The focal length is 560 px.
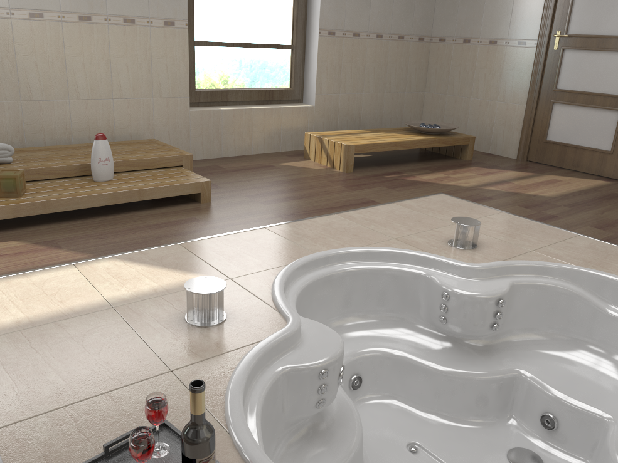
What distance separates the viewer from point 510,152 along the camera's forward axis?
5.33m

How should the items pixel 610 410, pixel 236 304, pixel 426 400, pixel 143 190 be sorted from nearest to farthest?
pixel 236 304
pixel 610 410
pixel 426 400
pixel 143 190

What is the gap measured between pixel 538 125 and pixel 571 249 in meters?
2.50

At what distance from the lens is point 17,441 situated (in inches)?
54.0

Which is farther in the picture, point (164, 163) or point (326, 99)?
point (326, 99)

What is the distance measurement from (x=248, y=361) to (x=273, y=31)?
12.5 ft

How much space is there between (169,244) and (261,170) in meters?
1.74

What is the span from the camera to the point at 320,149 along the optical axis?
15.2 ft

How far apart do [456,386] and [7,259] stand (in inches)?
81.6

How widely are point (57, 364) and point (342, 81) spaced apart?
164 inches

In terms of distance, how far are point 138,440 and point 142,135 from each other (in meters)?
3.39

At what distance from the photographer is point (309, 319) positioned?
2153 millimetres

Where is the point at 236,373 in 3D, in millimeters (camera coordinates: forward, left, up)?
(1662, 218, -427)

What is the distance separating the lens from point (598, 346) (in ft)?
8.52

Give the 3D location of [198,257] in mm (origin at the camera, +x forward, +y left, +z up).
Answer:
(2574, 512, -119)

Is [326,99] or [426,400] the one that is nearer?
[426,400]

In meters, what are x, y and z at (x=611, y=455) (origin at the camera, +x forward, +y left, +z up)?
(2.05, -1.11, -0.83)

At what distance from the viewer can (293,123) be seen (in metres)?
5.05

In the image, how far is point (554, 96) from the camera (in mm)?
4921

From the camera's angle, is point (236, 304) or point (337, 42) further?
point (337, 42)

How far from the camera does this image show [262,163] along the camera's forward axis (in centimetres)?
456

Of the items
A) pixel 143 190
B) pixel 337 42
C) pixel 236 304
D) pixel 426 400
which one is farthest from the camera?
pixel 337 42

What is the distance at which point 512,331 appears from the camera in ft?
8.86
